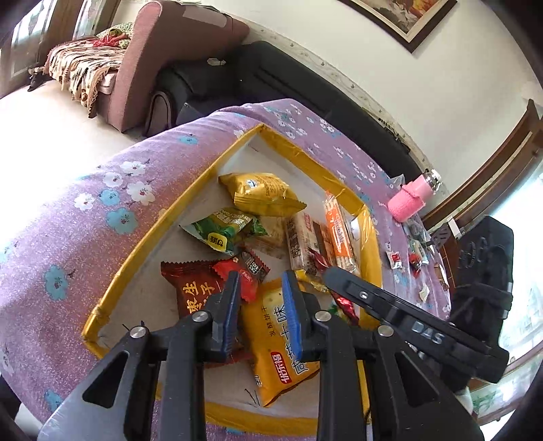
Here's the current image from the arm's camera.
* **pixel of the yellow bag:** x=261, y=195
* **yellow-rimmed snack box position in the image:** x=142, y=251
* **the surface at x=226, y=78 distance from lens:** 118.1 cm
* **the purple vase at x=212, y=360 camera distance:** can't see any purple vase
